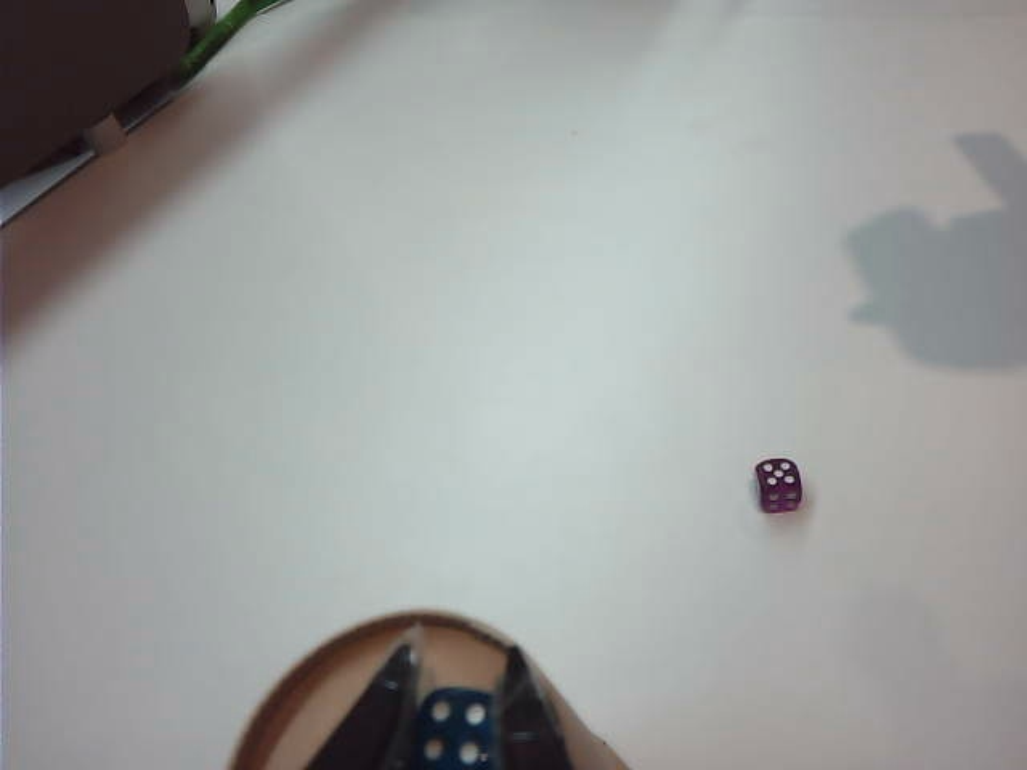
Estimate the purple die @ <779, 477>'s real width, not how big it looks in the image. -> 1.1 cm
